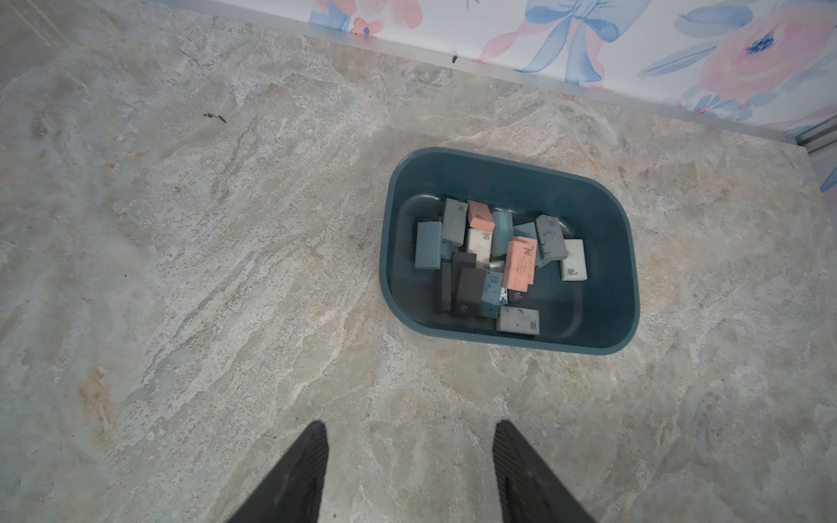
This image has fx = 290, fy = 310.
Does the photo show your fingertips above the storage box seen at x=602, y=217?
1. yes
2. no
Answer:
2. no
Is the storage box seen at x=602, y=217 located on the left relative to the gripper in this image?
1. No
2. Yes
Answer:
1. No
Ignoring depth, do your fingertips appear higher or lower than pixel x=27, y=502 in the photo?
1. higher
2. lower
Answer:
1. higher
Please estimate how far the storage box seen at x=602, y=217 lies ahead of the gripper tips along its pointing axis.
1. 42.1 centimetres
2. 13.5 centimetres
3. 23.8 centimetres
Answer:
3. 23.8 centimetres
